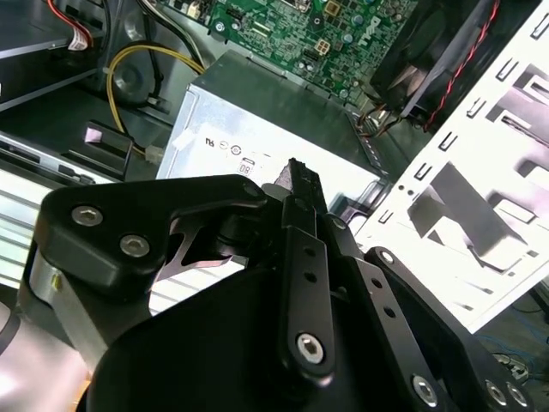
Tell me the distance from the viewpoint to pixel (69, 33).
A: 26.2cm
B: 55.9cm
A
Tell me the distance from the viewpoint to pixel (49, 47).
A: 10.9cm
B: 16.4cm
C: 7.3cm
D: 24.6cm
D
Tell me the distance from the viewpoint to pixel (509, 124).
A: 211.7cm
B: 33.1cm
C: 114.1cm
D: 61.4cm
B
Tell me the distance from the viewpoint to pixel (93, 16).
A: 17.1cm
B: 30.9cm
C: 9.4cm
B
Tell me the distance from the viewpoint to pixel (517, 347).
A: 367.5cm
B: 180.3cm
B
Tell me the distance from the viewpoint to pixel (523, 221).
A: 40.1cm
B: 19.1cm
A
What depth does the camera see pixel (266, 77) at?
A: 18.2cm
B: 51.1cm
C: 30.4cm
C
